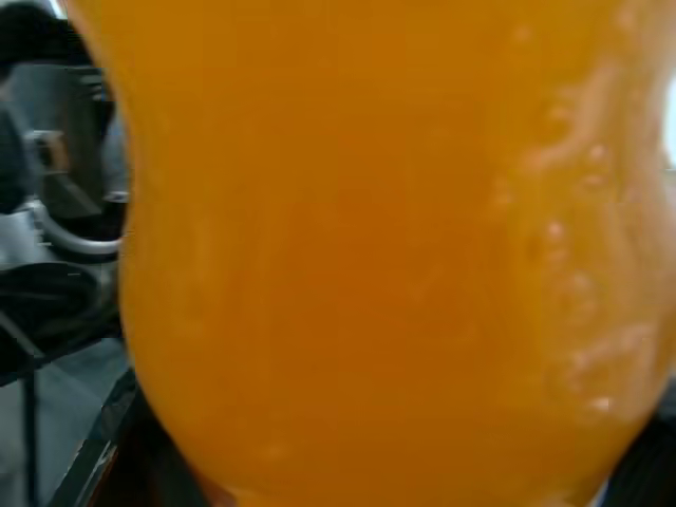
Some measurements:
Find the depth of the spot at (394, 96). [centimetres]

4.9 centimeters.

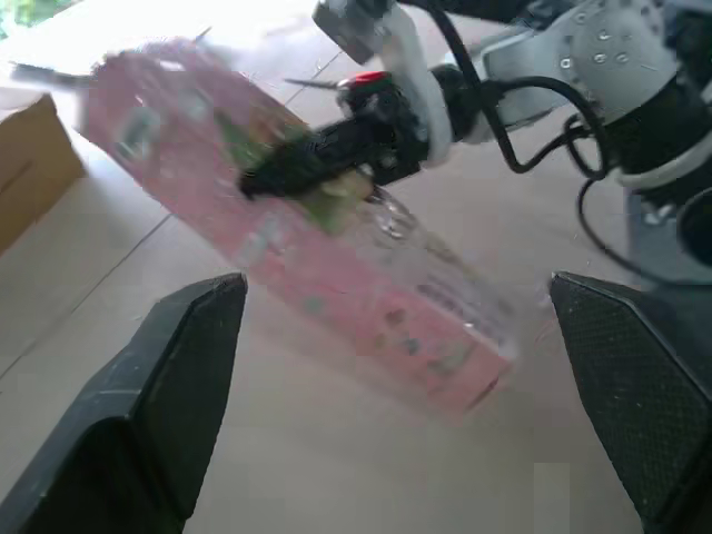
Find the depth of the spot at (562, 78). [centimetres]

24.6 centimeters.

